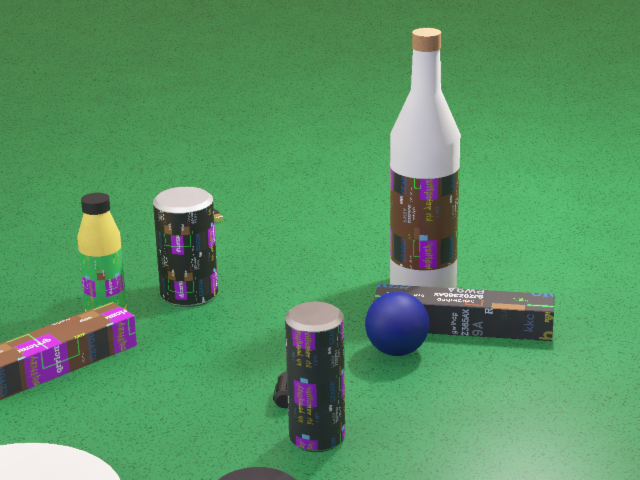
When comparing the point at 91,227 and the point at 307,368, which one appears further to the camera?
the point at 91,227

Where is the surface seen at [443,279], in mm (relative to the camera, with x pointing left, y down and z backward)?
(-138, 44, -1526)

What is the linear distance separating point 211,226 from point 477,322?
1.017ft

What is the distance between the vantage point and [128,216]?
1761 millimetres

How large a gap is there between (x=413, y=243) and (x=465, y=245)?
17.6cm

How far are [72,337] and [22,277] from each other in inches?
9.35

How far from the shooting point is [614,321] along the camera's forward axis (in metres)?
1.483

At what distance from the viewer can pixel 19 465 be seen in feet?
4.062

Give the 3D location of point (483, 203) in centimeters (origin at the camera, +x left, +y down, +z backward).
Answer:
(-21.2, -4.7, -177.6)

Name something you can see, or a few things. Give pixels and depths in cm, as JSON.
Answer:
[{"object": "can", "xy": [186, 246], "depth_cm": 149.6}, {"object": "ball", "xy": [397, 323], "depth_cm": 138.5}]

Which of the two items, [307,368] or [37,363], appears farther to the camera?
[37,363]

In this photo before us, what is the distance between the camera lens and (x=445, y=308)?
1450 millimetres

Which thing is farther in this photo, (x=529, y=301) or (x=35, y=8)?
(x=35, y=8)

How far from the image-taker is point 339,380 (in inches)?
48.94

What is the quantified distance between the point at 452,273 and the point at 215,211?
1.172 ft

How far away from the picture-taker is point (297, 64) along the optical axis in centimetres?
231.8

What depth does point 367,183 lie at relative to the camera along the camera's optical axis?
72.59 inches

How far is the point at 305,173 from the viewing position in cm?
188.0
